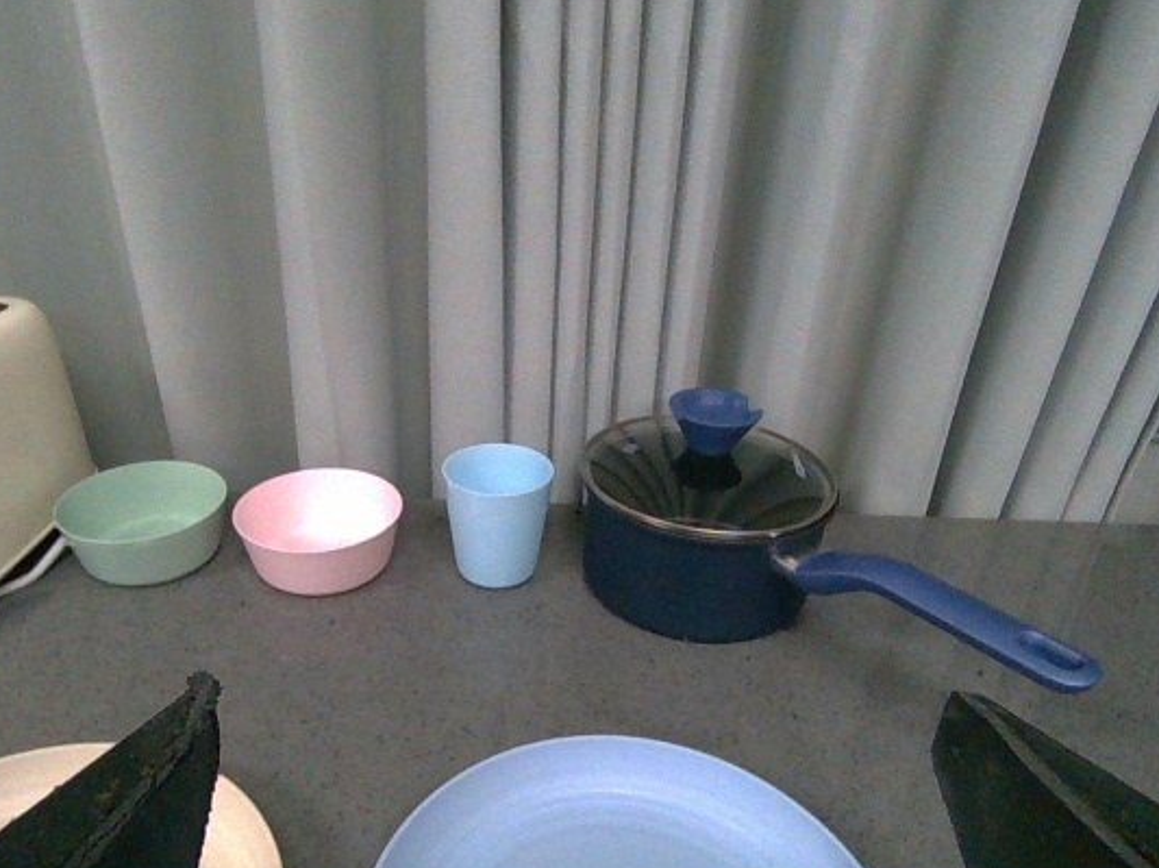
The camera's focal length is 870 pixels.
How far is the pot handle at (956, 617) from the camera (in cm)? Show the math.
Physical size ≈ 17.8 cm
Opposite edges: (773, 546), (1103, 674)
Size in pixels = √((1103 - 773)² + (674 - 546)²) = 354 px
Depth = focal length · physical size / size in pixels = 870 · 17.8 / 354 = 43.7 cm
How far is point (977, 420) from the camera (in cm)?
66.5
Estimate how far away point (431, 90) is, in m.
0.55
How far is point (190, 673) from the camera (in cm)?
51.9
